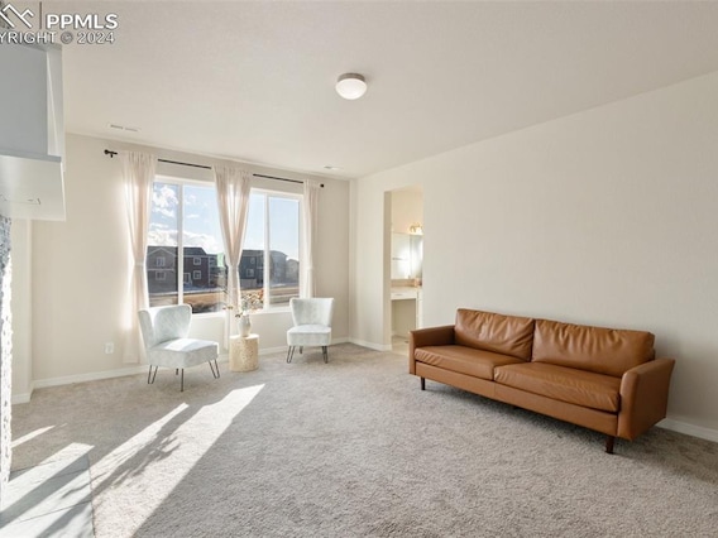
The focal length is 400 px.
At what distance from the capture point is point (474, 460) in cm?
268

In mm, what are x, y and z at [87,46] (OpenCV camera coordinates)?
(-1795, -1478, 2658)

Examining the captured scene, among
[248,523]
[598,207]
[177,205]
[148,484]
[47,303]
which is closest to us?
[248,523]

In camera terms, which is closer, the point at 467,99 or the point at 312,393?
the point at 467,99

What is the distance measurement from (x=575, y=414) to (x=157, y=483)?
286 cm

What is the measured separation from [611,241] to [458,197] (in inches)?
71.3

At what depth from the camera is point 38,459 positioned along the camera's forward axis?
2.69 meters

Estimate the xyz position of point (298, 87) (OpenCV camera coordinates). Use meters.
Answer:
(-0.49, -1.48, 3.25)

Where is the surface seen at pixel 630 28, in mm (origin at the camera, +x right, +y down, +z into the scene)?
(1663, -1477, 2418)

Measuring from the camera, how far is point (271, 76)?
121 inches

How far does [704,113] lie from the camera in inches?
118

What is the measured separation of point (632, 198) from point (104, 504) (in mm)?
4349

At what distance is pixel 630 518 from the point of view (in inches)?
81.1

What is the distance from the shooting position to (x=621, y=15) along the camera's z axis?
7.55 feet

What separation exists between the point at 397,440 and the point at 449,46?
2.81 m

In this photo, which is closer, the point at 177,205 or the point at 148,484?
the point at 148,484

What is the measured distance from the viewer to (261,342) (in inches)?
227

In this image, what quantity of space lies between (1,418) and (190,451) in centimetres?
110

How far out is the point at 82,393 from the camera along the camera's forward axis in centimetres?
402

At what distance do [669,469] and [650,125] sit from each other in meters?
2.61

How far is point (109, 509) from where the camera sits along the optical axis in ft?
7.09

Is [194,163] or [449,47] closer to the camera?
[449,47]

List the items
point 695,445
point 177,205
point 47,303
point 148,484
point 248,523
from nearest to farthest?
point 248,523 → point 148,484 → point 695,445 → point 47,303 → point 177,205
